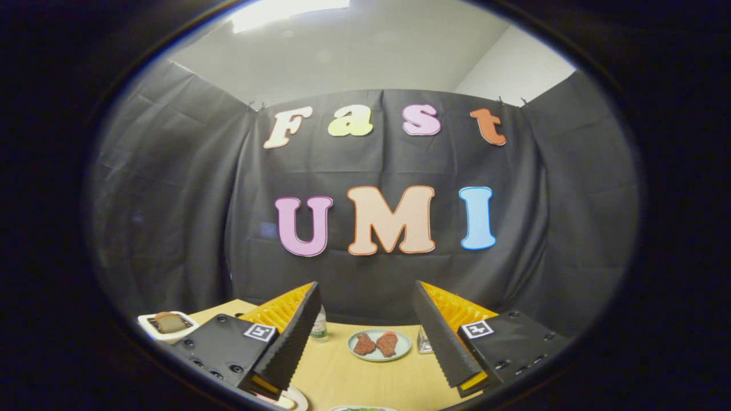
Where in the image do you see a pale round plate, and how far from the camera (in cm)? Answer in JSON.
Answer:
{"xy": [380, 345], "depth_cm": 44.6}

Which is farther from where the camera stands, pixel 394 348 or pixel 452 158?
pixel 452 158

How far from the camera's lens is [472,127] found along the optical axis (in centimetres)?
73.2

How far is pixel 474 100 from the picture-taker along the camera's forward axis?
751mm

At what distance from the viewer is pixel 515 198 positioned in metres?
0.664

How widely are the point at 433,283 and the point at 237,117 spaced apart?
159.4cm

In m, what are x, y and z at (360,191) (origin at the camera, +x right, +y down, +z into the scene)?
(-0.042, -0.101, 0.758)

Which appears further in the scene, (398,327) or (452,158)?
(452,158)

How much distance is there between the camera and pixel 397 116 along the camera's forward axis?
78.6cm

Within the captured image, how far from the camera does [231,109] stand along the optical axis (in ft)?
2.653

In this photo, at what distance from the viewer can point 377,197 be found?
29.34 inches

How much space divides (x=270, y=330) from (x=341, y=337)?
0.632m

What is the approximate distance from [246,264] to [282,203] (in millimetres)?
445

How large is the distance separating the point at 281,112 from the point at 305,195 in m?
0.688

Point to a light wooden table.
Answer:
(365,376)

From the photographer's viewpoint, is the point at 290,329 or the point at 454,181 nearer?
the point at 290,329

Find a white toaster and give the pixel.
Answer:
[167, 327]

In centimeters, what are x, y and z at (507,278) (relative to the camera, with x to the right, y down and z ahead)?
(61.4, 33.7, 62.8)

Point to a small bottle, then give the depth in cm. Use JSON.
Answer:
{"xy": [319, 328], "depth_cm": 47.1}

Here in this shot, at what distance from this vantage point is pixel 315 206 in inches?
30.87

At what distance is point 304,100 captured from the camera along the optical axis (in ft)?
2.953
